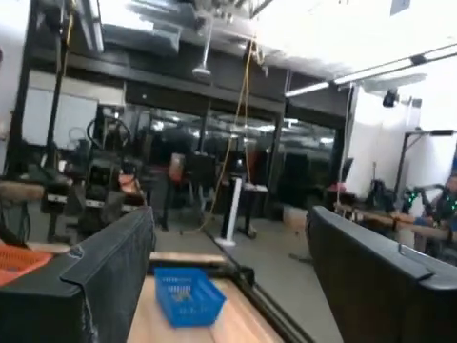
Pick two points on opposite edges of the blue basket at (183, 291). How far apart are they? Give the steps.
Actual size: about 13.8 cm
Edges: (157, 297), (225, 297)
Size in pixels = 225 - 157 = 68 px
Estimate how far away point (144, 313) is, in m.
0.599
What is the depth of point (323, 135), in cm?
518.8
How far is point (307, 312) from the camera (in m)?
2.586
